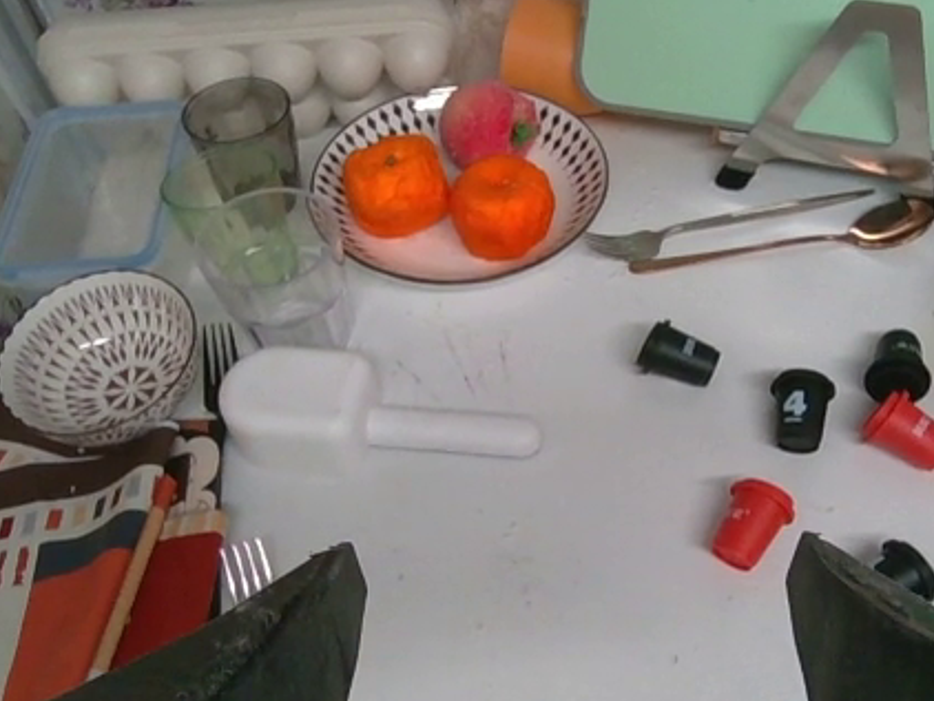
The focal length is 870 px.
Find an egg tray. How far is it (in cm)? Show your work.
Pixel: (344, 54)
Edges: (48, 84), (448, 58)
Size in the image = sqrt((448 - 48)**2 + (84 - 58)**2) = 401 px
Physical size ~ 28.5 cm
Depth = focal length * physical size / size in the image = 870 * 28.5 / 401 = 61.8 cm
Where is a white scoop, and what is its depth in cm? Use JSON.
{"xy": [304, 412], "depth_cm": 48.3}
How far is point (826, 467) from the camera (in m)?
0.497
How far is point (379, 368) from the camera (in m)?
0.550
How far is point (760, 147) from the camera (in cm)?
60.9
